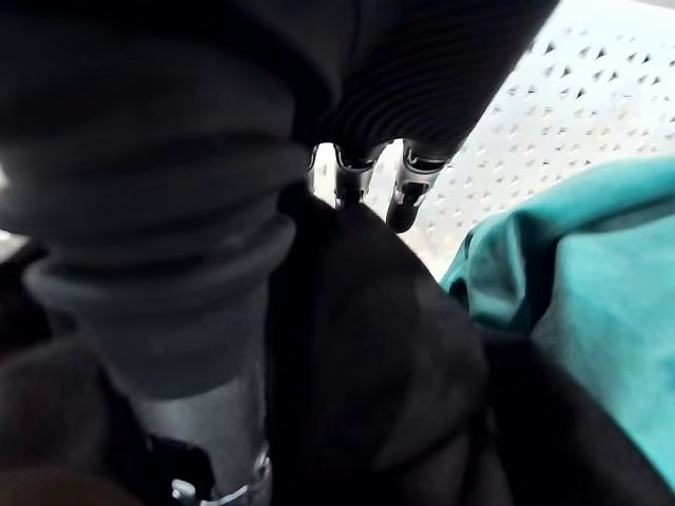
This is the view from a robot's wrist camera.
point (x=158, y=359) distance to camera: 62 mm.
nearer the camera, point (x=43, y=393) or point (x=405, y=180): Point (x=43, y=393).
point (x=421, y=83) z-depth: 66 mm.
